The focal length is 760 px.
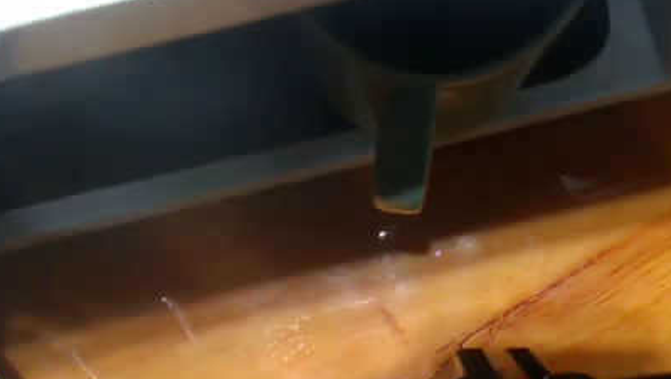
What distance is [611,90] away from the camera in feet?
0.925

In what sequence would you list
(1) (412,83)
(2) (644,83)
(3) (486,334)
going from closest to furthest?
(1) (412,83), (2) (644,83), (3) (486,334)

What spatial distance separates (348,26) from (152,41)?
210 millimetres

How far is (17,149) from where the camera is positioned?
29.7cm

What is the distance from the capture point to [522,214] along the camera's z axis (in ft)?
1.088

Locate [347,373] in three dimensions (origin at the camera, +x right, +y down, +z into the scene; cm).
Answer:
(0.5, 8.0, 33.1)

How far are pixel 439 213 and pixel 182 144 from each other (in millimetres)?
115

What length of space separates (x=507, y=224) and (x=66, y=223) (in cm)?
18.2

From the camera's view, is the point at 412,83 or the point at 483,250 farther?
the point at 483,250

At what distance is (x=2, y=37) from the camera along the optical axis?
7.2cm

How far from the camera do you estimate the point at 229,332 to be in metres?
0.335

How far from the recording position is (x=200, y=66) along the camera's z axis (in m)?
0.295

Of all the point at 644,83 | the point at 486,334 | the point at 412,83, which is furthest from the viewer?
the point at 486,334

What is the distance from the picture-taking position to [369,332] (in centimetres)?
33.2

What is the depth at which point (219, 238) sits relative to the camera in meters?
0.339

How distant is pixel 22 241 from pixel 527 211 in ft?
0.683

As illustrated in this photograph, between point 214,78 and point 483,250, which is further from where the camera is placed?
point 483,250

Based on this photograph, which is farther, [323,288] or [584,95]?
[323,288]

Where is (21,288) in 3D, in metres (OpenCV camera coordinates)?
(-0.138, 0.044, 0.341)

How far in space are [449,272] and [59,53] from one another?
0.270 m

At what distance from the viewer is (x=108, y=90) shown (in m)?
0.298

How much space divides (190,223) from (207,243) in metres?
0.012

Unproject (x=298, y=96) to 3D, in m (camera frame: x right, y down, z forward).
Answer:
(-0.014, -0.035, 0.292)
